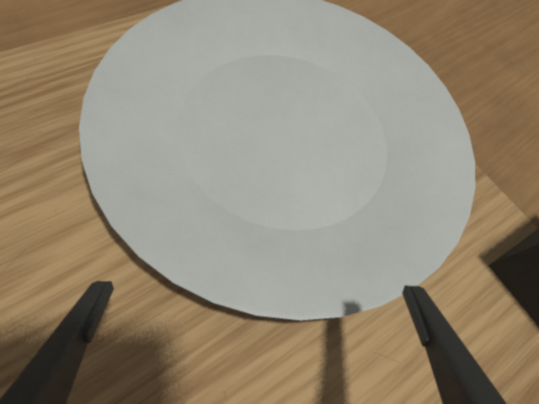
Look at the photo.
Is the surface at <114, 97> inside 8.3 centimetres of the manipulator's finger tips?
no
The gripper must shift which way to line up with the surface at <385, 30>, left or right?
right
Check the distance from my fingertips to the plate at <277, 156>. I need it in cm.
about 9.7 centimetres
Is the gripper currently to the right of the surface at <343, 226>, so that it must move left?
no
